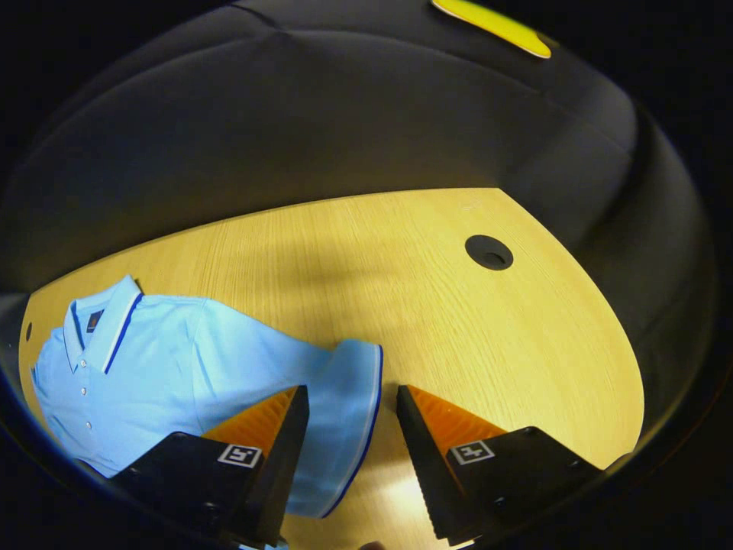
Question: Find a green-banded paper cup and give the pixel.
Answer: Can't see any green-banded paper cup.

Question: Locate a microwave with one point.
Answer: No microwave in this image.

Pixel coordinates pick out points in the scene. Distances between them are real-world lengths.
Question: What's the spatial distance between point x=518, y=331 and point x=273, y=388? Round it. Spell it out.
Answer: Nineteen centimetres.

Question: Work out how far point x=349, y=226 is from point x=358, y=263. Round it. Spell it out.
Answer: Six centimetres.

